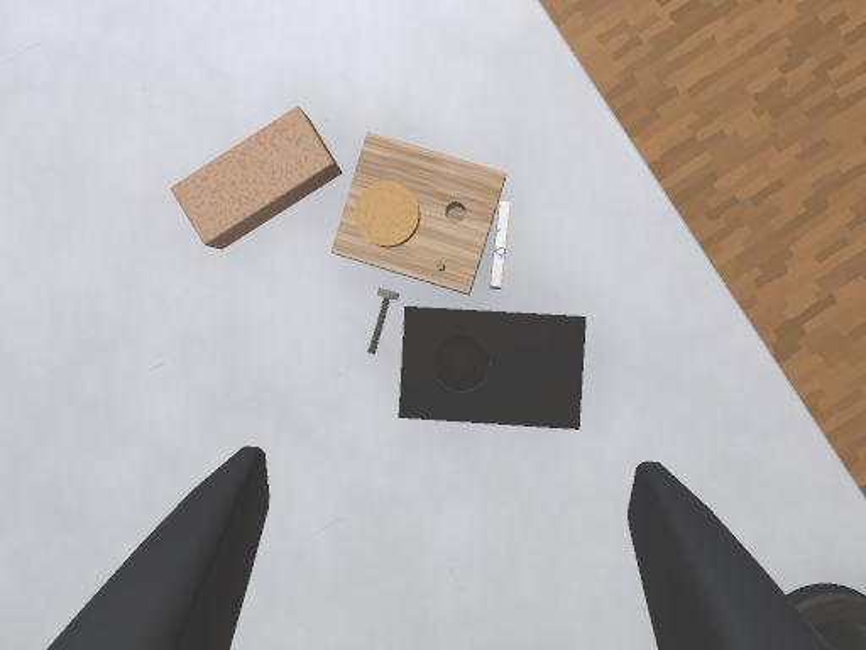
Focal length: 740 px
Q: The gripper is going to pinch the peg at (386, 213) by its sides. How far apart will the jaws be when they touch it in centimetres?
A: 4
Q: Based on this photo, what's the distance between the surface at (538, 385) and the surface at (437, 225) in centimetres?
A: 12
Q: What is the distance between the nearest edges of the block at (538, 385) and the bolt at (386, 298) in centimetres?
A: 1
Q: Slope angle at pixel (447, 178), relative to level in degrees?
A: 0
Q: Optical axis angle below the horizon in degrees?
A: 86
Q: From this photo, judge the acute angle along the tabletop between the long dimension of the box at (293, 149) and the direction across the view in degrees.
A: 32
